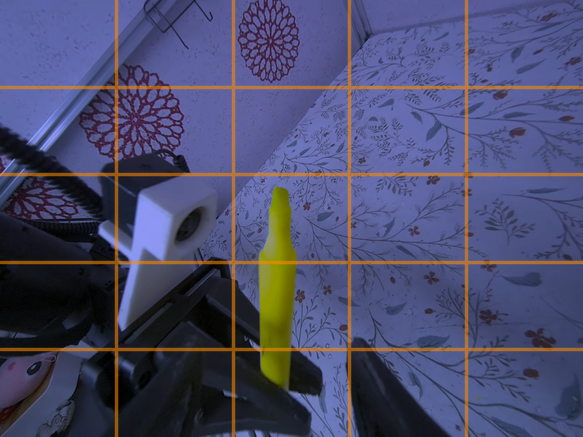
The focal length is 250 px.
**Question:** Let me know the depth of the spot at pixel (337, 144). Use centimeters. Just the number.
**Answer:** 51.4

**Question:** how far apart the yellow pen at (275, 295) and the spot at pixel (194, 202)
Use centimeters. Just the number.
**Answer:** 5.3

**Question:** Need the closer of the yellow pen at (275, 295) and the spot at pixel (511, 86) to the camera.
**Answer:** yellow pen at (275, 295)

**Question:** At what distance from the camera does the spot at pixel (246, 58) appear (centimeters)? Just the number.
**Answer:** 59.1

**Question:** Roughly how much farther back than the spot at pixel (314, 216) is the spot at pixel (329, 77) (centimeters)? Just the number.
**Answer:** 28.3

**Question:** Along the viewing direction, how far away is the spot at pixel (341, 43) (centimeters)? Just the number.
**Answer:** 70.9

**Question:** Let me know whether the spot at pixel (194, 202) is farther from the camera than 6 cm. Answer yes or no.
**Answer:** yes

